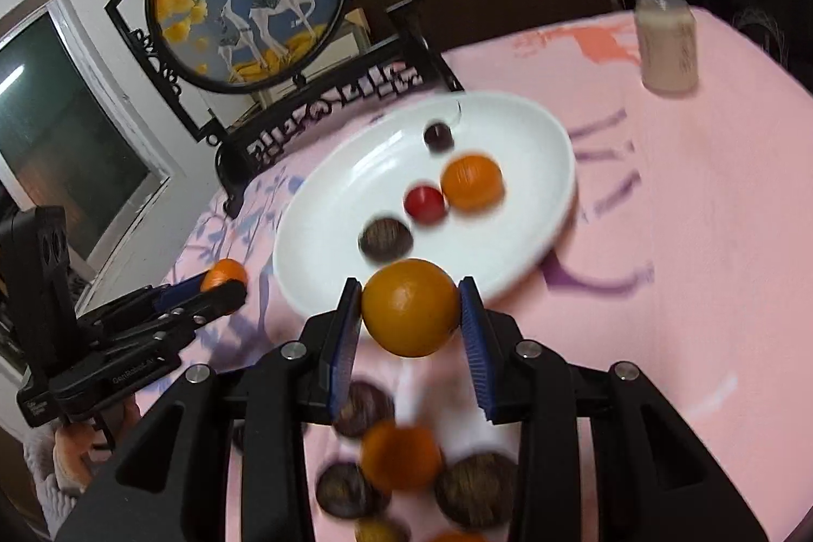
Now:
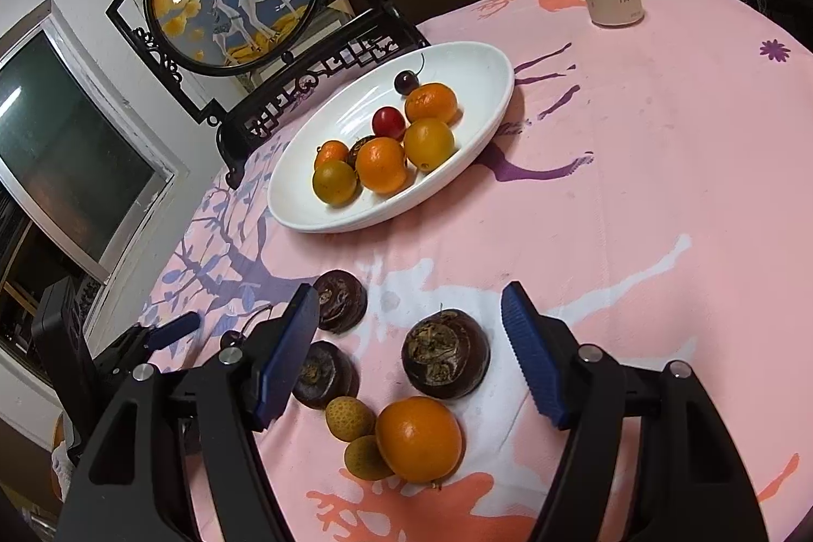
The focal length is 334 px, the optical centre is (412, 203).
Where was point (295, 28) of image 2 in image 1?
[311, 49]
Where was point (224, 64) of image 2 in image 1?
[229, 81]
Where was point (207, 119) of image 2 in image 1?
[206, 138]
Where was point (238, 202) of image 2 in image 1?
[236, 239]
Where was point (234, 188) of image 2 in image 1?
[232, 218]
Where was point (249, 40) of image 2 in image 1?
[258, 57]
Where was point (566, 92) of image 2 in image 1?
[625, 178]
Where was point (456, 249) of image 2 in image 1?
hidden
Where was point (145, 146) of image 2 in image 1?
[142, 145]
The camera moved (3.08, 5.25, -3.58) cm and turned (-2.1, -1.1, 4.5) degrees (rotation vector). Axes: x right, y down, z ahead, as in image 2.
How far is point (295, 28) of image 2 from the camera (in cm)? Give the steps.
Match in image 1: (311, 49)
Lens distortion: too large to triangulate
Estimated depth ≈ 43.1 cm
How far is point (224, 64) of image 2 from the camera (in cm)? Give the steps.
Match in image 1: (229, 81)
Lens distortion: too large to triangulate
Estimated depth ≈ 43.5 cm
